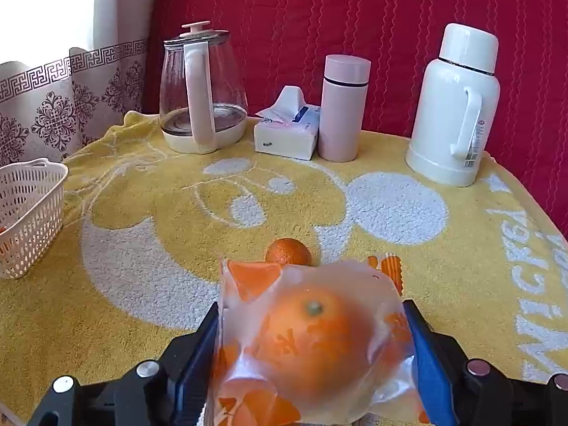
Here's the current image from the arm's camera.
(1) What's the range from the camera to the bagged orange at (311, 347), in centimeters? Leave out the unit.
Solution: 8.8
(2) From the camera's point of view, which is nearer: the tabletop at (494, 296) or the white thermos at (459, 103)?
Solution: tabletop
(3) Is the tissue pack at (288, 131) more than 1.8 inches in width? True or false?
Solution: true
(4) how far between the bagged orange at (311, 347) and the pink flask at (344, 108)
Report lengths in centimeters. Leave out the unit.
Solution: 39.0
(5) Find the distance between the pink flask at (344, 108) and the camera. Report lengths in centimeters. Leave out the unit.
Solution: 42.0
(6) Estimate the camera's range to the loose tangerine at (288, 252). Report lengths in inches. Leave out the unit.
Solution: 10.1
